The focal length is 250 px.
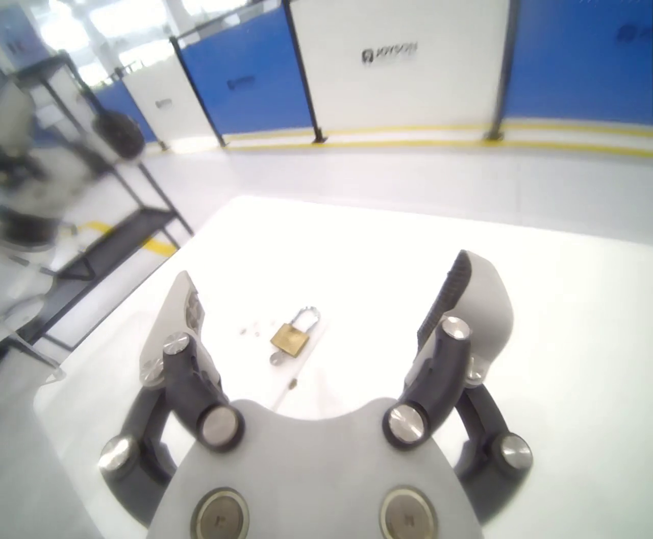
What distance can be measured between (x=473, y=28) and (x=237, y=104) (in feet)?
7.512

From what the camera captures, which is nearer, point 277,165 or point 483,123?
point 483,123

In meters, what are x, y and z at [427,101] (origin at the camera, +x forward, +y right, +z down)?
(1.771, 0.815, -1.185)

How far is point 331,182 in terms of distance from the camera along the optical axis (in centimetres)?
184.4

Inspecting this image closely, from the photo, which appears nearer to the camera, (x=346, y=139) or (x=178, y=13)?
(x=346, y=139)

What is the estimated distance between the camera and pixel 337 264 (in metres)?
0.417

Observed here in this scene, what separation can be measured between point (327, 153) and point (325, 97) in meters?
0.503

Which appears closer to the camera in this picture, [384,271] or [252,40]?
[384,271]

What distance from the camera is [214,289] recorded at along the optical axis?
1.482 feet

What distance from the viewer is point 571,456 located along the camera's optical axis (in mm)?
187

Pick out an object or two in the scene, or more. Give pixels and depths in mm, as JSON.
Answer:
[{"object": "small silver key", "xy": [277, 359], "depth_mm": 326}, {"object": "padlock", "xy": [290, 339], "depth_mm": 334}]

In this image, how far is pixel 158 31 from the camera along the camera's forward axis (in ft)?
9.632

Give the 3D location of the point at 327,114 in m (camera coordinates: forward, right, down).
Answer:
(2.249, 0.082, -1.357)

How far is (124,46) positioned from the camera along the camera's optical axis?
10.202 ft

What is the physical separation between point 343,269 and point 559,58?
198.8 cm

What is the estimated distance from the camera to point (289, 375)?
1.008 ft

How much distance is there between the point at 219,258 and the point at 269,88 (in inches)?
98.00

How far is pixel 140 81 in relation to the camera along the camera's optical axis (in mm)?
2937
